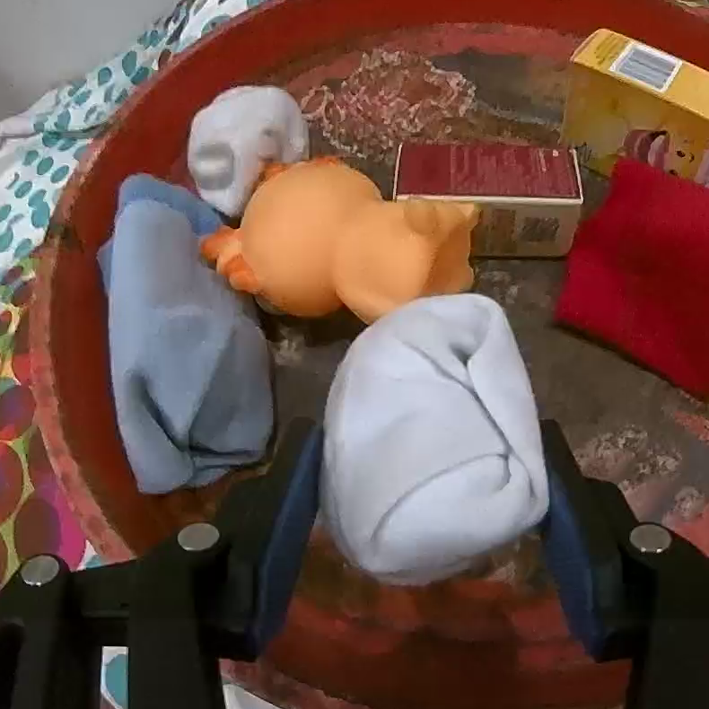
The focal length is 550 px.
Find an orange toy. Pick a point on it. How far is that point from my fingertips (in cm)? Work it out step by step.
Where the fingertips would meet: pixel (421, 426), depth ≈ 13.1 cm
Orange toy: pixel (319, 241), depth ≈ 15.6 cm
Forward = object depth - fingertip depth = 15.6 - 13.1 = 2.5 cm
Right of the fingertips ≈ -2.9 cm
Down from the fingertips ≈ -4.7 cm
Straight-line distance = sqrt(forward^2 + right^2 + down^2) = sqrt(2.5^2 + (-2.9)^2 + (-4.7)^2) = 6.1 cm
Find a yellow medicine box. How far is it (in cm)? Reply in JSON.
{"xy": [643, 103], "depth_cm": 18.0}
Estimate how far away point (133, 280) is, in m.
0.139
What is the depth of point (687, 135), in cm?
17.6
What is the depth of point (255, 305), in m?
0.174
